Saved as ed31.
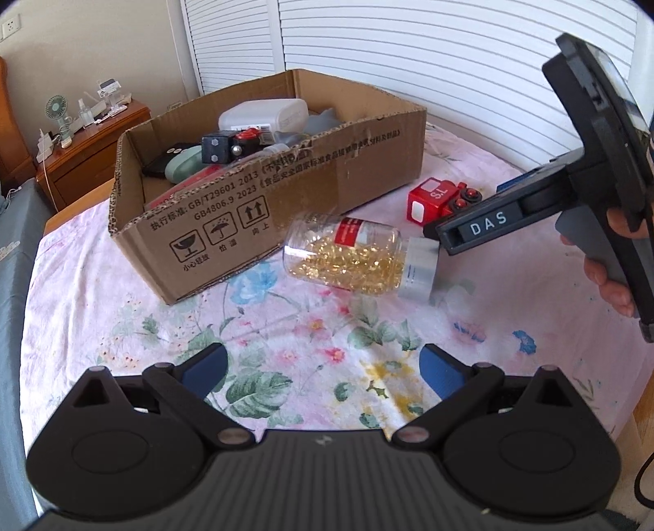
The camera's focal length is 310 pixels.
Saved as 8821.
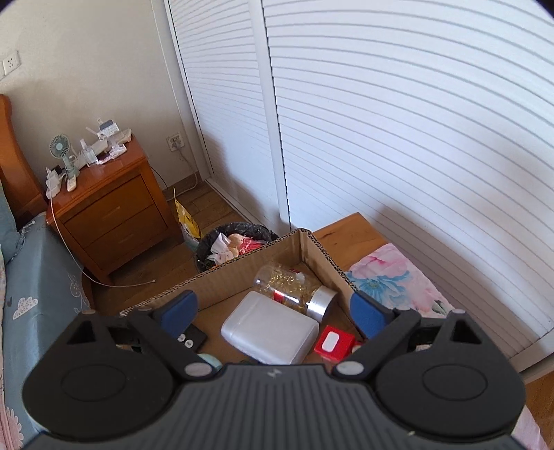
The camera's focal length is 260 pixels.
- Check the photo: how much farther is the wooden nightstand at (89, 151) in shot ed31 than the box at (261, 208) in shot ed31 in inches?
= 21.4
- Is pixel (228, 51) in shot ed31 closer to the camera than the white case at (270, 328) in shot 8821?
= no
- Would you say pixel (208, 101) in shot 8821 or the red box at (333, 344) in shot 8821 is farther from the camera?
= pixel (208, 101) in shot 8821
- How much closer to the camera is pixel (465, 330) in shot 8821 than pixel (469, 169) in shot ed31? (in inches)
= 8.5
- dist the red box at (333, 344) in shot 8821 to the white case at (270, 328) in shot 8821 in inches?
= 2.6
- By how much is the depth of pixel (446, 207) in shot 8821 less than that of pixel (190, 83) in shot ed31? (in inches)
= 32.2
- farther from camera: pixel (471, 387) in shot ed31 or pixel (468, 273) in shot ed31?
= pixel (468, 273) in shot ed31
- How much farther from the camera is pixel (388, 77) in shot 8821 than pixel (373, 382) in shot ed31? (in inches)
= 5.6
